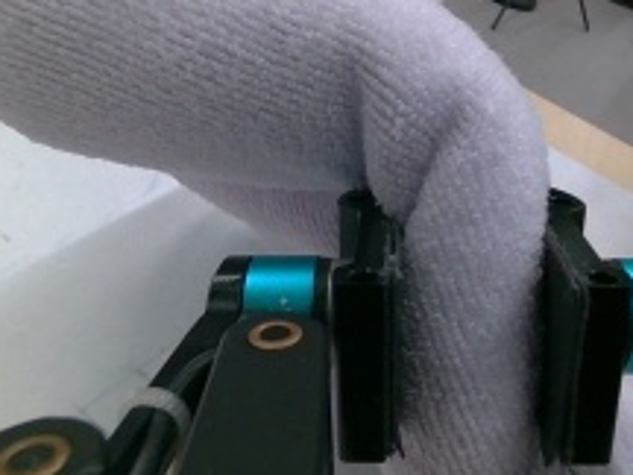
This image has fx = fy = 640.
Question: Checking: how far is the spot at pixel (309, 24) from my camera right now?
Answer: 86mm

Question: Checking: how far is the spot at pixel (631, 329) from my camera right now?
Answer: 73mm

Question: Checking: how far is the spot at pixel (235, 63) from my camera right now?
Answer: 88mm

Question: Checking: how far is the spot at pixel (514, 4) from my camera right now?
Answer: 2486mm

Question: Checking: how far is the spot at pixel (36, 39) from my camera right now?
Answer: 92mm

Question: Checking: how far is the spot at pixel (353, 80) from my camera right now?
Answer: 87mm

